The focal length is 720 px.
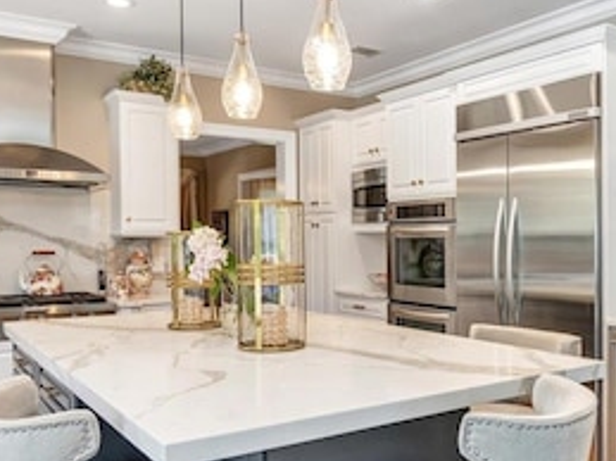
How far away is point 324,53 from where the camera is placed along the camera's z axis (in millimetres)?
2317

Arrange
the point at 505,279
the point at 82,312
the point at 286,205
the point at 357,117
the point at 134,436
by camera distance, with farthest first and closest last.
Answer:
1. the point at 357,117
2. the point at 82,312
3. the point at 505,279
4. the point at 286,205
5. the point at 134,436

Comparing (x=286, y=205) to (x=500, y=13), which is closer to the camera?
(x=286, y=205)

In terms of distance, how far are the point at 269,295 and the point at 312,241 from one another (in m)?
3.59

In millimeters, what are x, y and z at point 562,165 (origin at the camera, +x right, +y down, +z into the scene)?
(1278, -328, 3456)

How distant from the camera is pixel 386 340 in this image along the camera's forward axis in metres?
2.46

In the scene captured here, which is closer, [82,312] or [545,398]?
[545,398]

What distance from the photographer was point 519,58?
3.70 meters

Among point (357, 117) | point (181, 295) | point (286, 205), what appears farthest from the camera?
point (357, 117)

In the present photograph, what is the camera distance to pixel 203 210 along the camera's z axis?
31.0 feet

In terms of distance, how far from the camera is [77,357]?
2251mm

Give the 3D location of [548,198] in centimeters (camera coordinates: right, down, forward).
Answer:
(123, -16, 352)

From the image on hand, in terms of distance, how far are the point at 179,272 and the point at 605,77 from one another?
214 cm

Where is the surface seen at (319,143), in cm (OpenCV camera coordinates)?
(12, -67, 570)

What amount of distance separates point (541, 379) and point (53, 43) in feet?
13.4

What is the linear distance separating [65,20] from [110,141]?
0.84m

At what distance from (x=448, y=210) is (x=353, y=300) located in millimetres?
1386

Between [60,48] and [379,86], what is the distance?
2.38 meters

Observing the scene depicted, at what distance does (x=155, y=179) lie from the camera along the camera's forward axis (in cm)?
505

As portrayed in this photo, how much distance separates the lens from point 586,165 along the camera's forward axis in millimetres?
3339

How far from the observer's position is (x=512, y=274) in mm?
3706

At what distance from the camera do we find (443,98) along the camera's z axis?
4.33 metres

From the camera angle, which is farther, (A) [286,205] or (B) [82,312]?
(B) [82,312]
